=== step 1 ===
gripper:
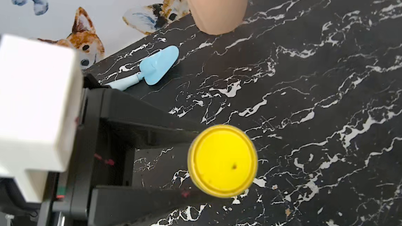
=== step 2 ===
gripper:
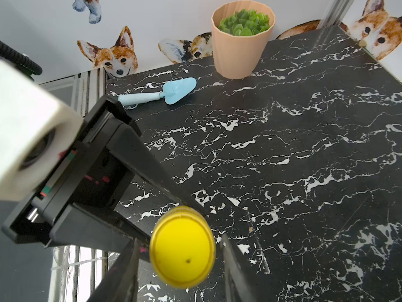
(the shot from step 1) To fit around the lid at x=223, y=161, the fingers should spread 34 millimetres.
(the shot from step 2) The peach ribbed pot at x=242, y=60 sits 423 millimetres from the camera.
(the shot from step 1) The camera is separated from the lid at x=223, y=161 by 114 millimetres.
